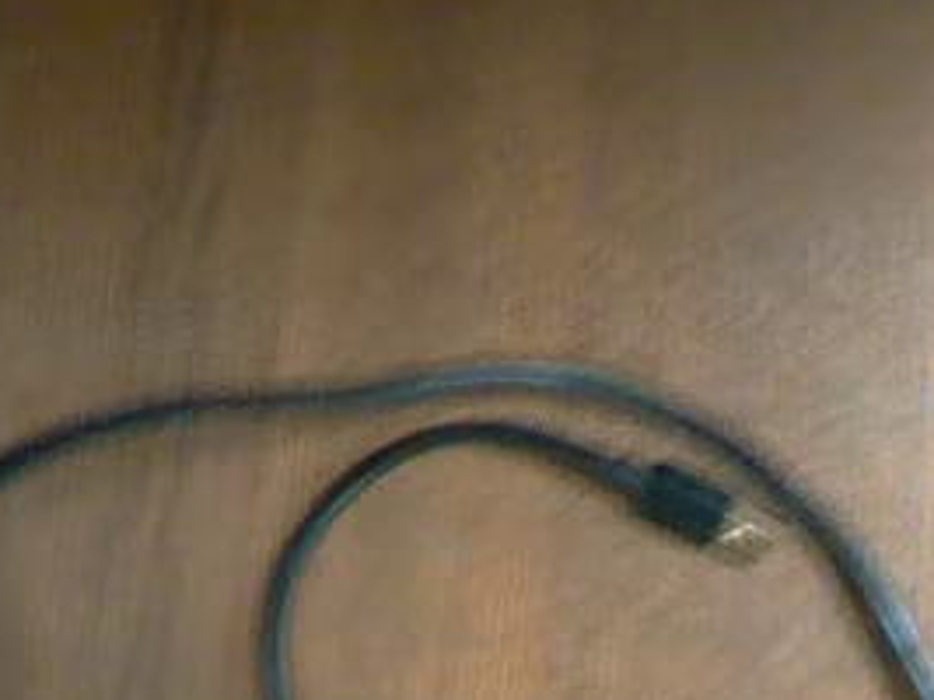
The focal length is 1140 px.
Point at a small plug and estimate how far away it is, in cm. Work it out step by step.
Location: (676, 502)
Opposite edges: (645, 482), (767, 549)
Size in pixels = √((767 - 645)² + (549 - 482)²) = 139 px
True size ≈ 3.3 cm
Distance = focal length × true size / size in pixels = 1140 × 3.3 / 139 = 27.1 cm
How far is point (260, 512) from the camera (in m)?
0.304
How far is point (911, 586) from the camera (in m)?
0.260
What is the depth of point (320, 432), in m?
0.303
